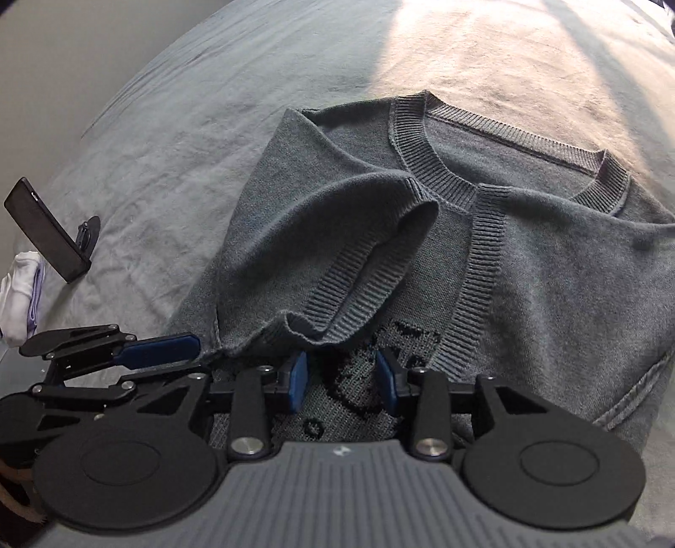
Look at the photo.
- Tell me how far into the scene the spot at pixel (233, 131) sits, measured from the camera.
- 30.3 centimeters.
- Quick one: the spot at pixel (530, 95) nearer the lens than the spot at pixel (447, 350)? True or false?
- False.
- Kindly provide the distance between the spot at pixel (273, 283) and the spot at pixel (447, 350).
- 10.9 centimeters.
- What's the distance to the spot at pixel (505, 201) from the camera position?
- 16.4 centimeters.
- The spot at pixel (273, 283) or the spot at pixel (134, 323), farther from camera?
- The spot at pixel (134, 323).
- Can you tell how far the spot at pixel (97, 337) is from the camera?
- 16.0 centimeters.
